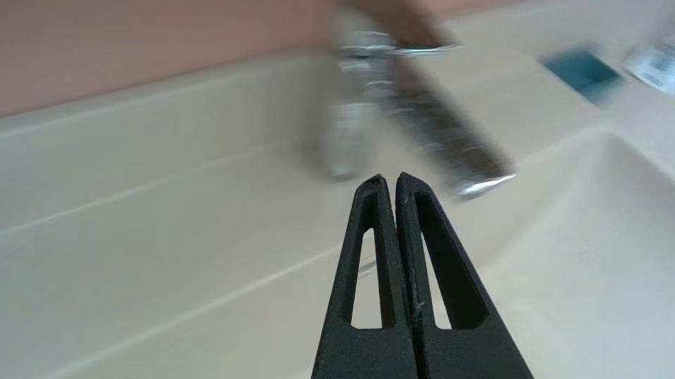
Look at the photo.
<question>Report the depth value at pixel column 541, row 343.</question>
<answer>40.6 cm</answer>
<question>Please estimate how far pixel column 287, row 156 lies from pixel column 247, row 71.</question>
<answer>8.2 cm</answer>
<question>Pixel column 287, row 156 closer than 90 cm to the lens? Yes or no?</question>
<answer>Yes</answer>
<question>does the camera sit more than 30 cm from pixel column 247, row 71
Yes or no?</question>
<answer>Yes</answer>
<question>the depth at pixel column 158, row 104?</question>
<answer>33.8 cm</answer>
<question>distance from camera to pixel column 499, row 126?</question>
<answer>45.9 cm</answer>
